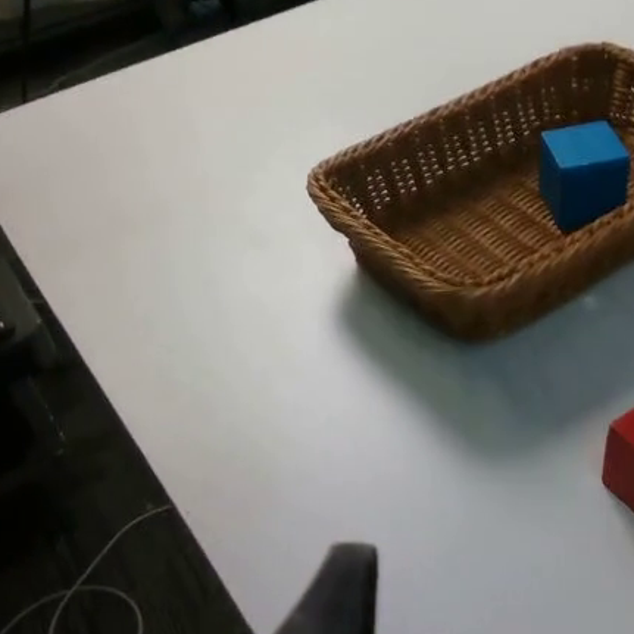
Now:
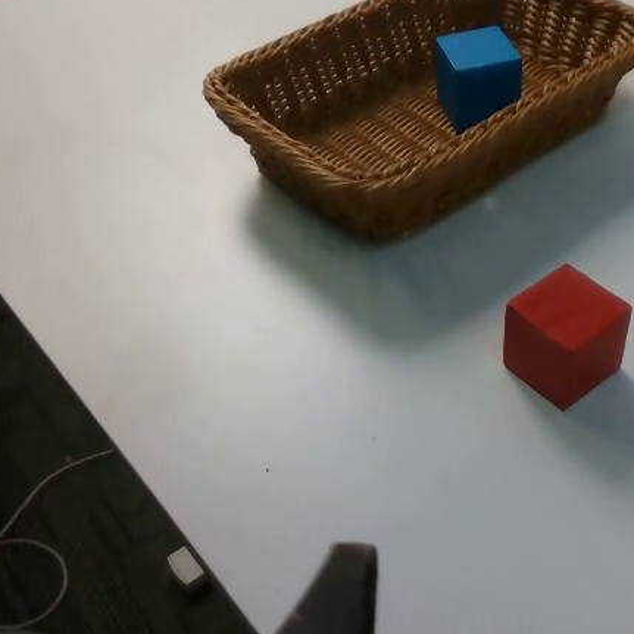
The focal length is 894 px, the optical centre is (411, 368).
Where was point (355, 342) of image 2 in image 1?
[447, 448]
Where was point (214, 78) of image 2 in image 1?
[317, 174]
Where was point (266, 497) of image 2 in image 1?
hidden
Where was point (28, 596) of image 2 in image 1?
out of view
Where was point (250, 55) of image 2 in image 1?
[354, 149]
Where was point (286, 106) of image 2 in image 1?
[386, 197]
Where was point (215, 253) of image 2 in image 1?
[310, 346]
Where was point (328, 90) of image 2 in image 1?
[429, 180]
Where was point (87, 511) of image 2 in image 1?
[165, 561]
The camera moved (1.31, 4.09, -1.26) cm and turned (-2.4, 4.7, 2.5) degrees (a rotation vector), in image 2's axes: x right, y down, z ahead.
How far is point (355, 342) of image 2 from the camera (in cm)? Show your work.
Same point in image 1: (447, 448)
Lens distortion: small
With the camera's turn undone = (447, 448) rotated by (2.4, -4.7, -2.5) degrees = (376, 410)
Shift in y = 410 − 342 = 68 px
Pixels from centre = 410 − 368 = 42 px
Depth = (focal length × move down − pixels from centre × move ahead) ÷ shift = (894 × 4.09 − 42 × (-1.26)) ÷ 68 = (3656.46 − (-52.92)) ÷ 68 = 3709.38 ÷ 68 = 54.5 cm
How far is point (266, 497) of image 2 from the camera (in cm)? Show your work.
Same point in image 1: hidden, so can't triangulate
Depth ≈ 46.5 cm
